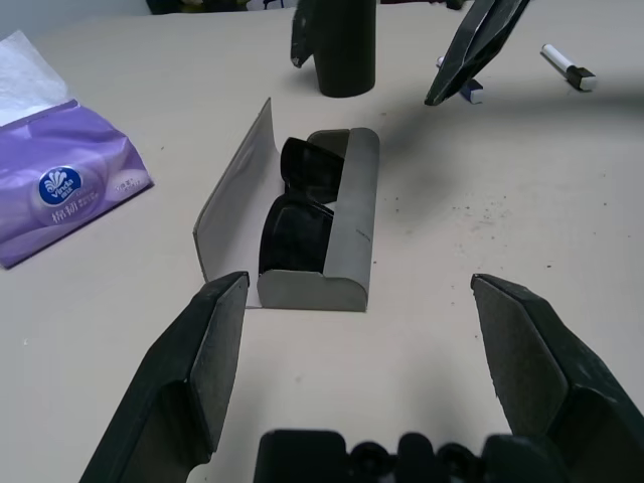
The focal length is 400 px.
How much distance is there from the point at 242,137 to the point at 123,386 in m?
0.248

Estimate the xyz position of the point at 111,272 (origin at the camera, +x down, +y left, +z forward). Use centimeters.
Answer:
(1.8, 13.6, 25.1)

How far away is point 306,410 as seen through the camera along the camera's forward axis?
6.54 inches

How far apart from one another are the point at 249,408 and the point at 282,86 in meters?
0.378

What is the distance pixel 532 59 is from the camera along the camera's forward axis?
40.5cm

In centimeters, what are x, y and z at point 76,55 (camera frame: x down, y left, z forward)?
(-34.7, 45.2, 71.7)

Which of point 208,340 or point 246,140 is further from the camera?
point 246,140

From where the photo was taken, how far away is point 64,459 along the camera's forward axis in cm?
16.5

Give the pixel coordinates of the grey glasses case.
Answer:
(351, 227)

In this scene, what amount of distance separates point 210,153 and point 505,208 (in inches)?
9.74

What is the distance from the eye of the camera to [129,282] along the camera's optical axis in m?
0.242

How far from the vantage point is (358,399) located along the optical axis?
0.545 ft

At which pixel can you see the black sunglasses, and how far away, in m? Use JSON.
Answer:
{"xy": [299, 198], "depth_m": 0.238}

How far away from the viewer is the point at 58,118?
28.6 centimetres

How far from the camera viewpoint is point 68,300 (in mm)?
237

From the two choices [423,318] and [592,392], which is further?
[423,318]

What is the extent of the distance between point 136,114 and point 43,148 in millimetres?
201

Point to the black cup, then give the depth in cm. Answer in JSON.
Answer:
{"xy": [344, 44], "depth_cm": 36.5}

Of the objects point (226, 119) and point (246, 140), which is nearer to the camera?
point (246, 140)

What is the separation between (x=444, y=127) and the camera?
0.327 metres
